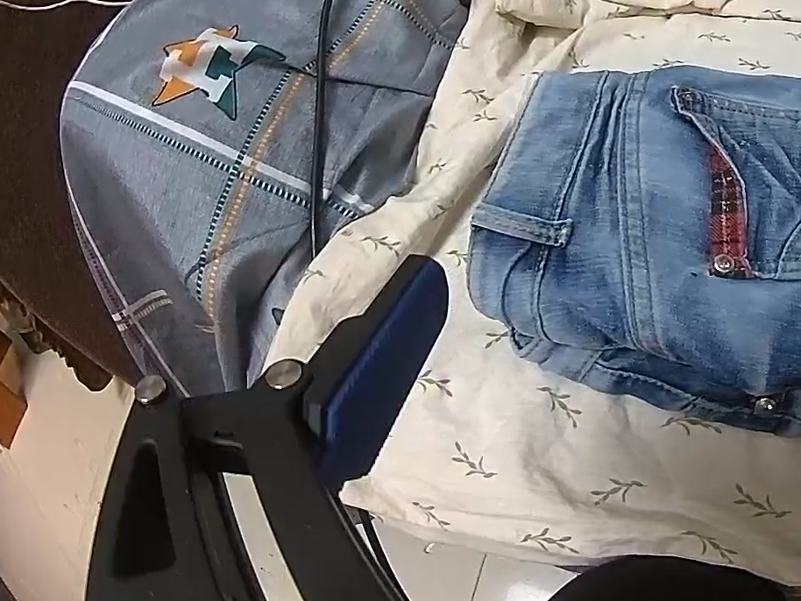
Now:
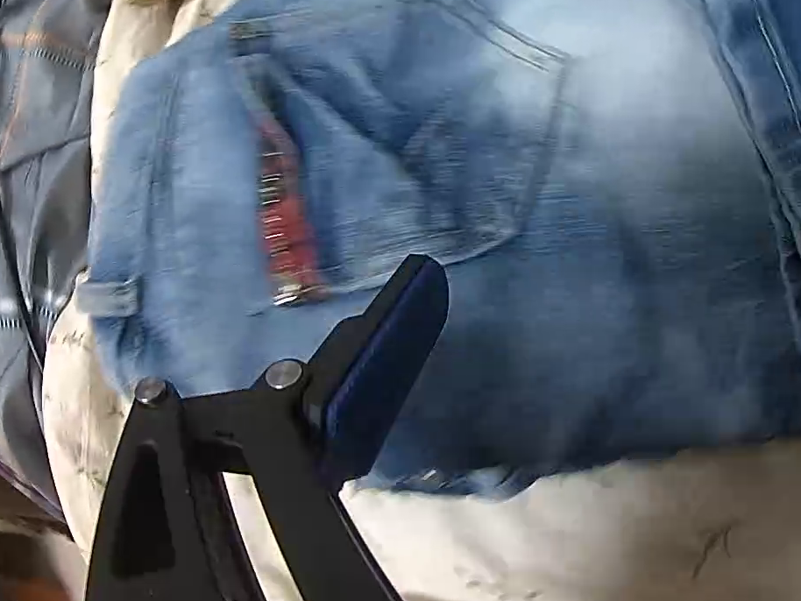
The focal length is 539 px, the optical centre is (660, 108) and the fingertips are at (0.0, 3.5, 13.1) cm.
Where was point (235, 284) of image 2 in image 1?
[673, 251]
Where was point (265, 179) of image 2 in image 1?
[722, 195]
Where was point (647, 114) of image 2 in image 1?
out of view
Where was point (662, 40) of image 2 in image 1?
out of view
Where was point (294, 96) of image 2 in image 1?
[738, 152]
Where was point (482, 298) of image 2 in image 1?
out of view
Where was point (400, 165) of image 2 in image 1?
out of view
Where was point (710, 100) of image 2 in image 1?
out of view
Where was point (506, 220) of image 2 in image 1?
out of view
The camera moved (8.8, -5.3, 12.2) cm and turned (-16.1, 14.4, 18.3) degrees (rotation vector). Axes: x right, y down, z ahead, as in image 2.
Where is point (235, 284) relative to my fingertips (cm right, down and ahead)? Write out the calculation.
Match in image 1: (673, 251)
Lens distortion: too large to triangulate
Depth by eye: about 12.1 cm
Right of the camera: about -13.1 cm
Down from the camera: about 5.4 cm
From the fingertips = (right, down, depth) - fingertips = (-13.1, 5.4, 12.1) - (0.0, 3.5, 13.1) = (-13.1, 1.9, -1.0) cm
Between the fingers? no
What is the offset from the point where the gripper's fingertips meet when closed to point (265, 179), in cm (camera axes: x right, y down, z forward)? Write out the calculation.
Match in image 1: (722, 195)
Lens distortion: too large to triangulate
Depth by eye: about 13.7 cm
Right of the camera: about -12.6 cm
Down from the camera: about 2.3 cm
From the fingertips = (right, down, depth) - fingertips = (-12.6, 2.3, 13.7) - (0.0, 3.5, 13.1) = (-12.6, -1.2, 0.6) cm
Between the fingers? no
